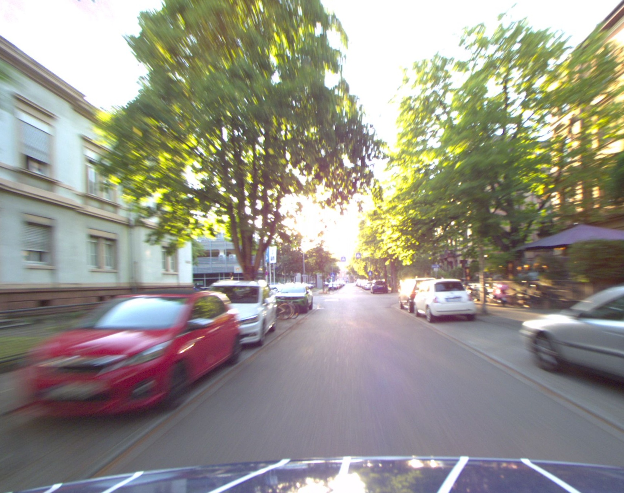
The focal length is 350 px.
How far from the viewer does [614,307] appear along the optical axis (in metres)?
3.83

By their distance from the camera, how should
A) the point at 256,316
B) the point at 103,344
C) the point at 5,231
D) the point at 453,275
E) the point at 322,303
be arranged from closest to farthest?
1. the point at 103,344
2. the point at 256,316
3. the point at 5,231
4. the point at 322,303
5. the point at 453,275

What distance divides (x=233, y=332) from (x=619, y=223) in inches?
859

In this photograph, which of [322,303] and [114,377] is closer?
[114,377]

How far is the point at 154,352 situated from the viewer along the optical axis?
416 cm

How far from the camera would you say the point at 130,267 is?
65.8 feet

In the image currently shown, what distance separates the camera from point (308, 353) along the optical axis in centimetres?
790

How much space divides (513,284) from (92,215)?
66.6ft

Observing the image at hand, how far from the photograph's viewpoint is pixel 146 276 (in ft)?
67.0

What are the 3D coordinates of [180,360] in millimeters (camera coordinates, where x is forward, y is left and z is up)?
(4498, 1655, -1473)

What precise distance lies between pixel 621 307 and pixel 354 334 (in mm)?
7381

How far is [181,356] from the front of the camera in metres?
4.59

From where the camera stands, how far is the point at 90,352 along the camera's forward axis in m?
4.18

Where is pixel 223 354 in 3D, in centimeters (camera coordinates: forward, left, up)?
(604, 151, -189)

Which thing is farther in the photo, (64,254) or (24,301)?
(64,254)

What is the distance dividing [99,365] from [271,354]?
4683 mm

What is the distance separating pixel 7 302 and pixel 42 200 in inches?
157

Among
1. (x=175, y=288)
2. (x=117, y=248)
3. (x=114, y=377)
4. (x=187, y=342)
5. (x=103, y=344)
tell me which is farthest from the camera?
(x=175, y=288)

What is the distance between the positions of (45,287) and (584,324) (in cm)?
1708

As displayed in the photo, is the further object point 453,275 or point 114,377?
point 453,275

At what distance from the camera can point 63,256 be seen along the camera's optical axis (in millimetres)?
15400

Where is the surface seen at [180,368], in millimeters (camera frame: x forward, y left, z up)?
(4413, 1630, -1557)

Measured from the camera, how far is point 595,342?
152 inches
